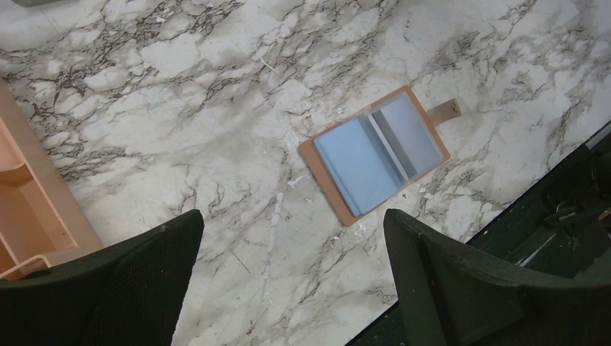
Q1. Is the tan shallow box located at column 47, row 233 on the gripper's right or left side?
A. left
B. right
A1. A.

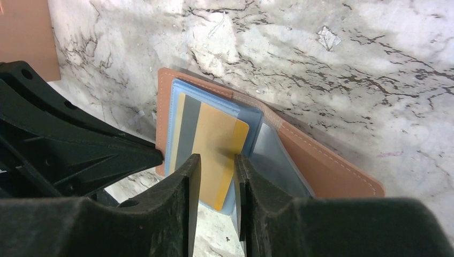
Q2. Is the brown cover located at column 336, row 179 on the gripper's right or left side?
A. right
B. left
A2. A.

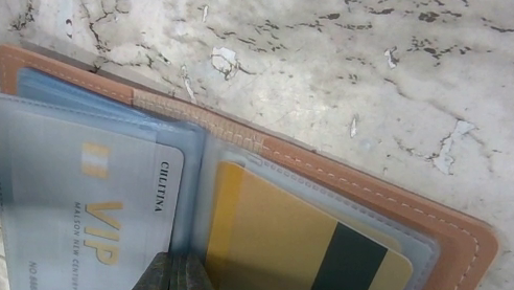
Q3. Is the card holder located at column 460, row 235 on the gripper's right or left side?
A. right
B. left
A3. A.

